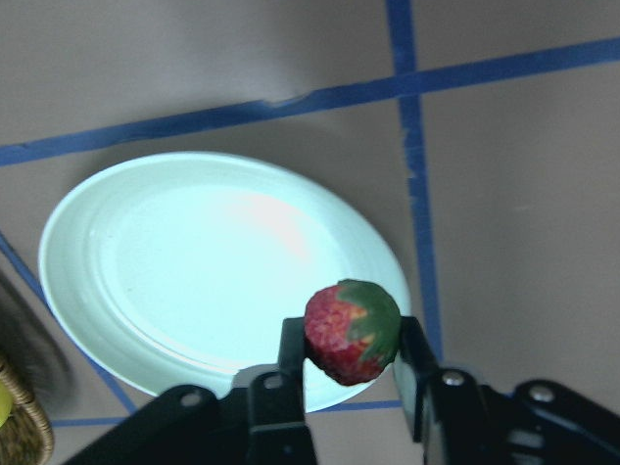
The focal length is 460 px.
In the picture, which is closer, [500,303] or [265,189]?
[265,189]

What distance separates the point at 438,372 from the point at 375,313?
0.024 meters

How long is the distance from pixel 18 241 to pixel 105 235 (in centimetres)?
6.2

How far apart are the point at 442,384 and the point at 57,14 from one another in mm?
199

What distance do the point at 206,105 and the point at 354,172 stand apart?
0.074m

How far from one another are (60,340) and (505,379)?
30.4 cm

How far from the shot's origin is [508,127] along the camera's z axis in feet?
0.657

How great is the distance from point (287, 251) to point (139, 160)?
8.8 centimetres

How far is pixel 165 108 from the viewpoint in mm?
206

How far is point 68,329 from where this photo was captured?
263 mm

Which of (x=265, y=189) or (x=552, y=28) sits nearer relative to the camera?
(x=552, y=28)

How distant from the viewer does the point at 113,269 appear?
259 millimetres

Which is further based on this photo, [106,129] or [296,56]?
[106,129]

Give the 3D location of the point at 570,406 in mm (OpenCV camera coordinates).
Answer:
(56, 38, 98)

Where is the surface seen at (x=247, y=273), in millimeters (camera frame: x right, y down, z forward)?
(-35, 23, 256)

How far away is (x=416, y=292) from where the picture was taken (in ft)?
0.866

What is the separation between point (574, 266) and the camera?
0.803 ft

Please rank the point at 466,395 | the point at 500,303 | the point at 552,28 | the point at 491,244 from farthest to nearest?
the point at 500,303
the point at 491,244
the point at 552,28
the point at 466,395

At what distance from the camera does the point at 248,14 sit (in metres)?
0.180

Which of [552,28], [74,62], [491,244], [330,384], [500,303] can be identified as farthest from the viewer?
[330,384]

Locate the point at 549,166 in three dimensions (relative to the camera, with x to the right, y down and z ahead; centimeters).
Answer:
(11.2, -3.1, 21.1)

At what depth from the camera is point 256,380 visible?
110 millimetres

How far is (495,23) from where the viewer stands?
0.176m
